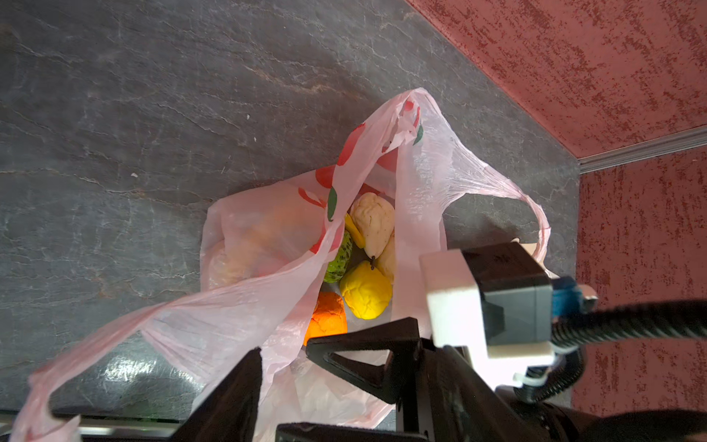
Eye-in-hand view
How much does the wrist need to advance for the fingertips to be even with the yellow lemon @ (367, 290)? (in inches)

About 8 in along the axis.

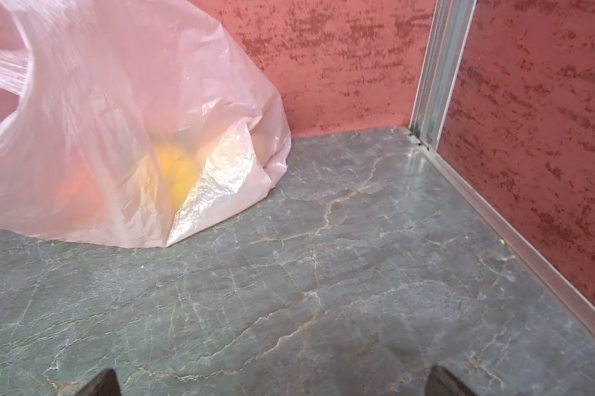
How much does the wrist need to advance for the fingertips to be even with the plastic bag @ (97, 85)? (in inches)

About 5 in along the axis.

